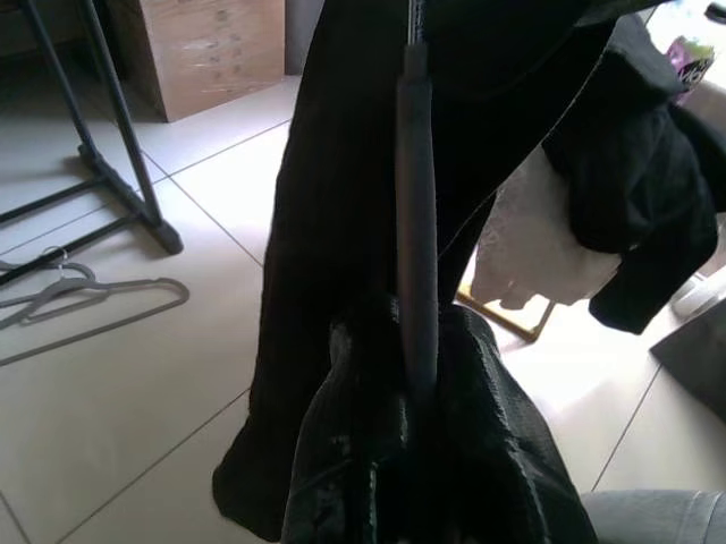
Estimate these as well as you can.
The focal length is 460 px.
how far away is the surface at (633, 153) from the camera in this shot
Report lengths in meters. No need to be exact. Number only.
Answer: 0.50
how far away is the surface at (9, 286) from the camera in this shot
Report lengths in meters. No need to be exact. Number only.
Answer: 0.87
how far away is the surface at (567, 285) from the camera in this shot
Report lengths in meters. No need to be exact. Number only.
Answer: 0.56
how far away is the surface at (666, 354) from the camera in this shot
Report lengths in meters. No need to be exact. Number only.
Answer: 1.04
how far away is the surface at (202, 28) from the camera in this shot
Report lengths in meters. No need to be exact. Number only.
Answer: 1.12
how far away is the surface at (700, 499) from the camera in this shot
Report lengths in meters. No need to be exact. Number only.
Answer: 0.32
